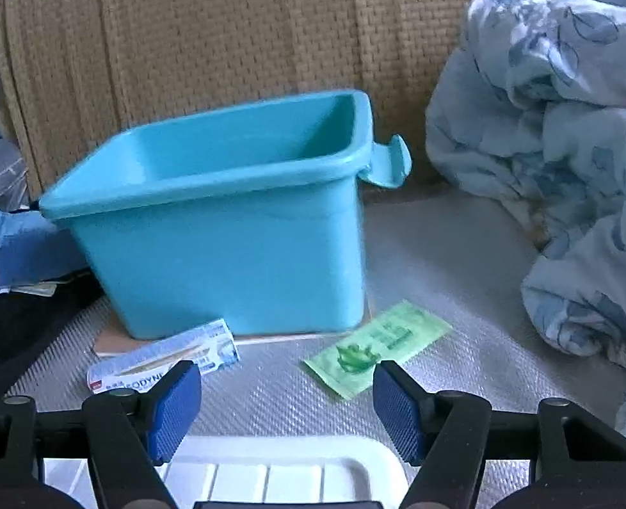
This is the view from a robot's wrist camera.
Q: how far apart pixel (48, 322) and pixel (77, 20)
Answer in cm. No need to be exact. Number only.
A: 41
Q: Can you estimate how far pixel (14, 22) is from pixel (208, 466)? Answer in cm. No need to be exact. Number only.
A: 65
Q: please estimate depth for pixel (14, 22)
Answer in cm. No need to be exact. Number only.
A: 53
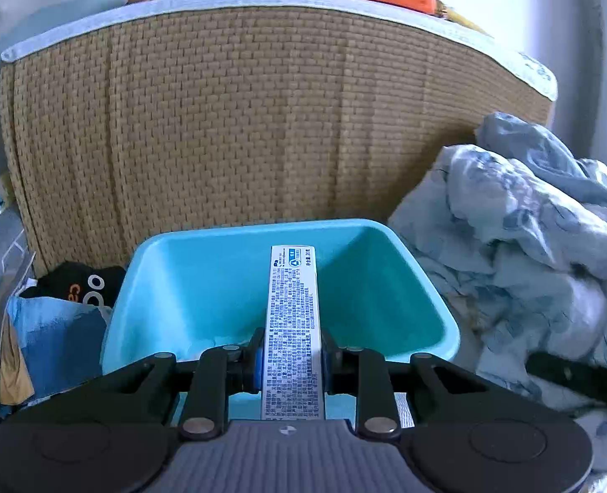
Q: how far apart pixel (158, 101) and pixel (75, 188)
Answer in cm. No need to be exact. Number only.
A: 19
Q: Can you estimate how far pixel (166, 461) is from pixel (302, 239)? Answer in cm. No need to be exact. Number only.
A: 29
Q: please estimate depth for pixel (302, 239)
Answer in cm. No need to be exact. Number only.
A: 32
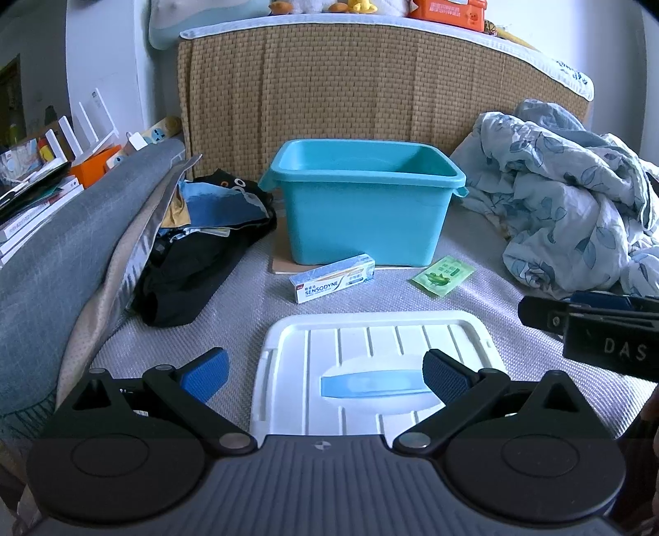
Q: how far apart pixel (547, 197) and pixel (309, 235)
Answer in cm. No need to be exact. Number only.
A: 40
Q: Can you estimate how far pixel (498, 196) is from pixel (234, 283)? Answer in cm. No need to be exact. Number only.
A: 50
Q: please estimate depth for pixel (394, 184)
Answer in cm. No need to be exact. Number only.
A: 37
